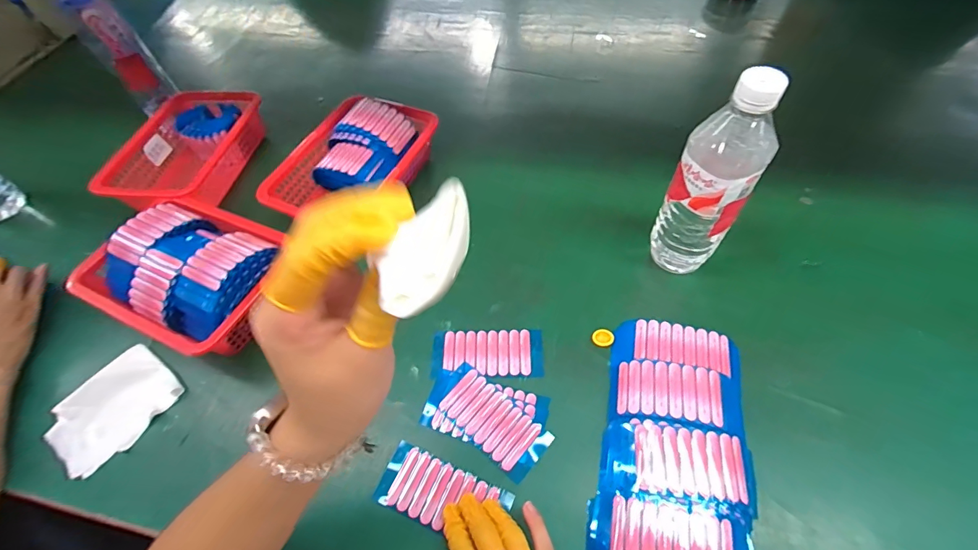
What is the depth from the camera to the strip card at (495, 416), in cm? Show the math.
Edges: (435, 380), (546, 449)
Real size across the view ~ 12.7 cm
Size in the image = sqrt((546 - 435)**2 + (449 - 380)**2) = 131 px
Focal length ~ 420 px
Distance = focal length * real size / size in the image = 420 * 12.7 / 131 = 40.7 cm
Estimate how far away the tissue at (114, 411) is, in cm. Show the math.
Edges: (56, 456), (167, 366)
Real size across the view ~ 14.8 cm
Size in the image = sqrt((167 - 56)**2 + (456 - 366)**2) = 143 px
Distance = focal length * real size / size in the image = 420 * 14.8 / 143 = 43.5 cm
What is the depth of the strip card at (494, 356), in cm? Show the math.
Edges: (432, 356), (542, 352)
Real size across the view ~ 11.9 cm
Size in the image = sqrt((542 - 432)**2 + (356 - 352)**2) = 110 px
Distance = focal length * real size / size in the image = 420 * 11.9 / 110 = 45.4 cm
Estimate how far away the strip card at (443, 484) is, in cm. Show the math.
Edges: (393, 454), (510, 511)
Real size across the view ~ 11.7 cm
Size in the image = sqrt((510 - 393)**2 + (511 - 454)**2) = 130 px
Distance = focal length * real size / size in the image = 420 * 11.7 / 130 = 37.8 cm
